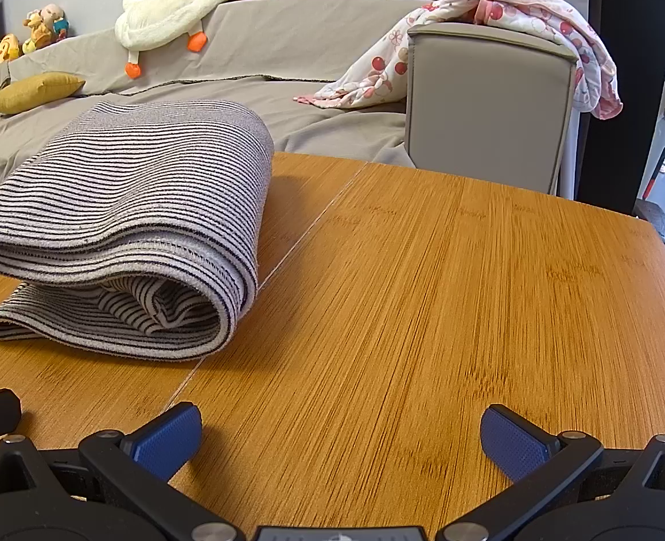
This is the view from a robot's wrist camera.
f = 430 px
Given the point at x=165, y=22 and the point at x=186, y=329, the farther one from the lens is the point at x=165, y=22.
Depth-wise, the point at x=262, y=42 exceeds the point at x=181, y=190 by 0.987 m.
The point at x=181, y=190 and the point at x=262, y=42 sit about 1.198 m from each other.
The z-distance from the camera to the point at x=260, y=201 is 0.213 m.
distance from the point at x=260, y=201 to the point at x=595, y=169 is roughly 1.079 m
